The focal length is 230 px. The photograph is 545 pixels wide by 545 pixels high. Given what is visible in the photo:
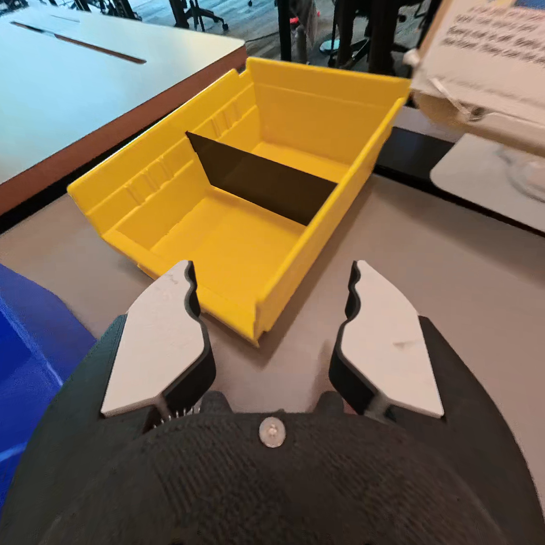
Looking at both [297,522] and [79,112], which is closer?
[297,522]

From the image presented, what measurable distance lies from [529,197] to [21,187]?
2.194 ft

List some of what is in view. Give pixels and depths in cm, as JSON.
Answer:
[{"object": "yellow bin", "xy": [306, 244], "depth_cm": 16.2}, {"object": "black divider", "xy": [265, 176], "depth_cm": 25.0}, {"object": "grey table", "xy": [427, 250], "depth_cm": 25.2}]

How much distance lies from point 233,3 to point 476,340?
195.20 inches

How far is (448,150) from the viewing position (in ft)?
1.065

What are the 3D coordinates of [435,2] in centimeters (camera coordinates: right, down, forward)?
(77.9, -129.6, 109.6)

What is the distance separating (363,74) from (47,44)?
93.3 cm

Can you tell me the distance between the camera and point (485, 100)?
0.184 meters

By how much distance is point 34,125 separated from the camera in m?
0.399

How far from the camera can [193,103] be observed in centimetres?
26.4

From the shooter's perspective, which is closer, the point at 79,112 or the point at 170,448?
the point at 170,448

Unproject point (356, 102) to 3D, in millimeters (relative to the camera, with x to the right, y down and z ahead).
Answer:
(98, -198, 266)

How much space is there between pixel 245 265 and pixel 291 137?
0.223 metres

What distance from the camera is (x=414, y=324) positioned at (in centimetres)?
8.2

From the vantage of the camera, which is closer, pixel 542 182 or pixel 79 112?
pixel 542 182

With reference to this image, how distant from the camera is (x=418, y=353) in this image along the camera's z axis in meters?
0.072

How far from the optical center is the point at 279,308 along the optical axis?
20.1 centimetres

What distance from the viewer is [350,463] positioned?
45mm
